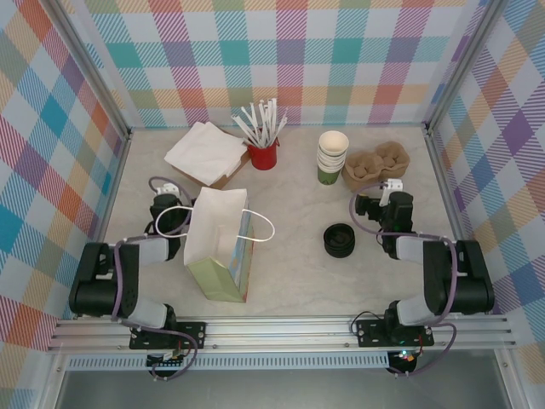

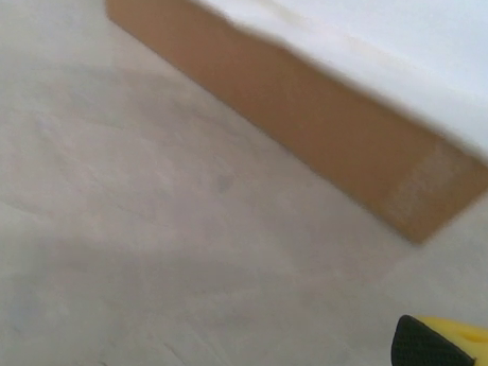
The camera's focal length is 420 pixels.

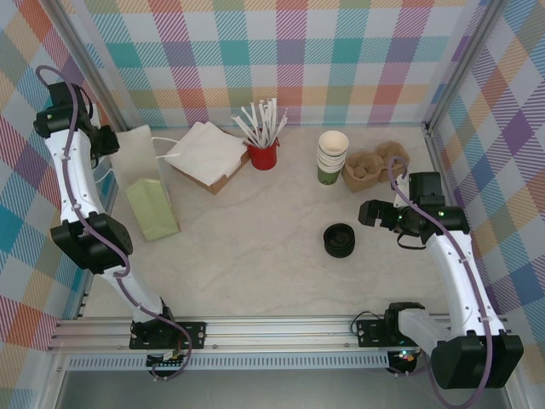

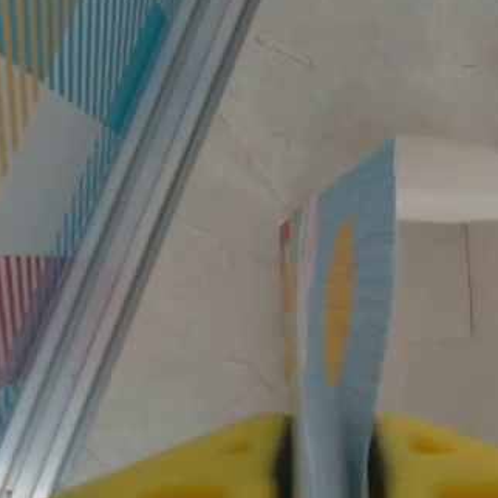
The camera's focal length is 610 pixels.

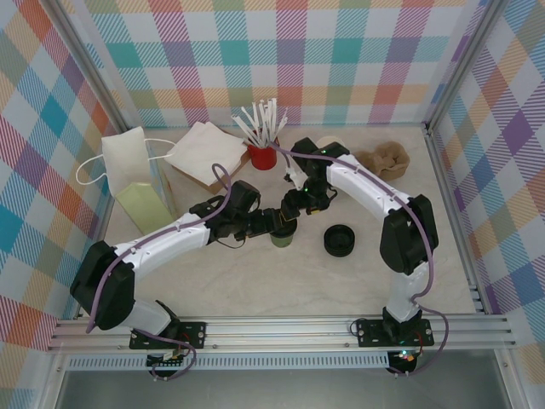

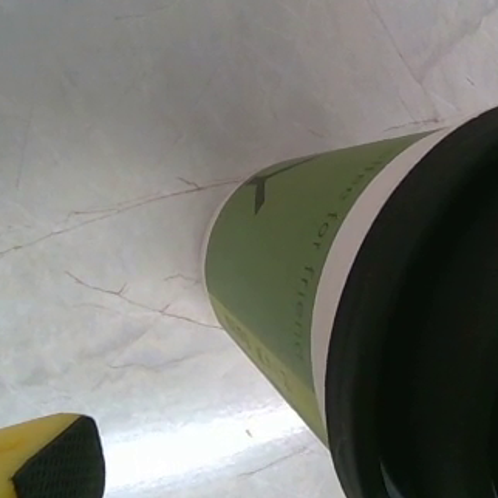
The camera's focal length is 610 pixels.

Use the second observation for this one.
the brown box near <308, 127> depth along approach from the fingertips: 9.7 centimetres
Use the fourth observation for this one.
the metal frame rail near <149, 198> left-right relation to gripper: Left
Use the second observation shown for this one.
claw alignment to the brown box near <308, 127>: Right 5.0 centimetres and up 1.7 centimetres
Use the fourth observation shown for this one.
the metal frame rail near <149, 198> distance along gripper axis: 27.8 centimetres
